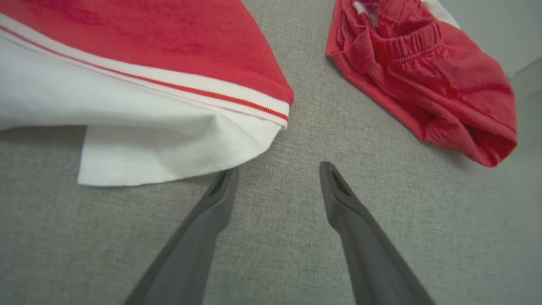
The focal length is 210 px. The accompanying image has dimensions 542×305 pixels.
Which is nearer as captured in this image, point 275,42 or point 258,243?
point 258,243

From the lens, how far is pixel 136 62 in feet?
0.357

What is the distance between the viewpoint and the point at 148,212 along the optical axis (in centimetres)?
10.0

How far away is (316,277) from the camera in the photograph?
0.366ft

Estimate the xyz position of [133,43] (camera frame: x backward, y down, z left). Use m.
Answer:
(-0.111, -0.059, 0.075)

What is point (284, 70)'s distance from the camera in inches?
5.95

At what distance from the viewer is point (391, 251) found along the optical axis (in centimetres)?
6.2

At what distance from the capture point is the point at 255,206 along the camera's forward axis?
114mm

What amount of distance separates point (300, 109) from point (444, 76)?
102 mm

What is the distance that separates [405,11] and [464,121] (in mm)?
93

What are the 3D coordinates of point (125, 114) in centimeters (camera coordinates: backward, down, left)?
(-7.9, -1.4, 5.6)

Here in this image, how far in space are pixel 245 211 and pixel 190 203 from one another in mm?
29

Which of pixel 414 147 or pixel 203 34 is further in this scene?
pixel 414 147

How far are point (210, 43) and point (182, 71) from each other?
0.076 ft

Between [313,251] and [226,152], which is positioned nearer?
[226,152]

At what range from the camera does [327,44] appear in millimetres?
177

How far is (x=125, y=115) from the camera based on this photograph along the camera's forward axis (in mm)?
79

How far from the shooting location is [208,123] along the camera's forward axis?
8.7cm

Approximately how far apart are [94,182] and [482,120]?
0.801 feet

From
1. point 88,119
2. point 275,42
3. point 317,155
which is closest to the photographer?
point 88,119

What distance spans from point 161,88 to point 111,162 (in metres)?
0.044

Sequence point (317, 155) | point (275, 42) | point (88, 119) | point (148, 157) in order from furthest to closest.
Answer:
point (275, 42), point (317, 155), point (148, 157), point (88, 119)

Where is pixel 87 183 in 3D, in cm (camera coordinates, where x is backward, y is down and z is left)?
(-9.4, 1.5, 8.5)
